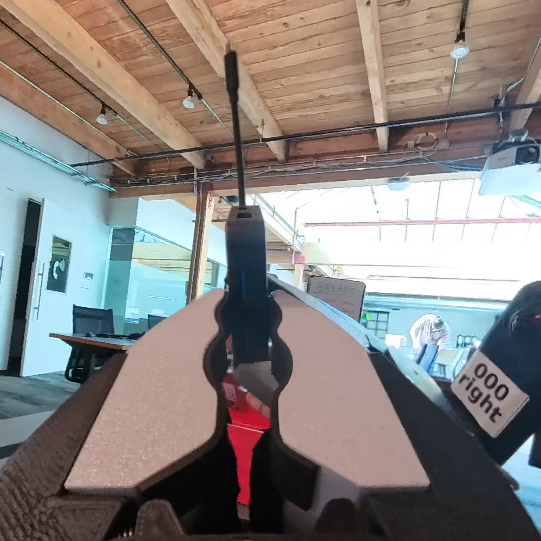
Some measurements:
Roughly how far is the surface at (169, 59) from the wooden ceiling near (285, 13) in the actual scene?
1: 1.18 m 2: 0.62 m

1

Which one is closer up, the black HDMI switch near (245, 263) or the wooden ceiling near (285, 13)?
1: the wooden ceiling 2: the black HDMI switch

2

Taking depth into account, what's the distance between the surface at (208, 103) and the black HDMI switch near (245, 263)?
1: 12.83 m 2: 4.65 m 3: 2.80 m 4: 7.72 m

2

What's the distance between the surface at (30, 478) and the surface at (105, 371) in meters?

0.03 m

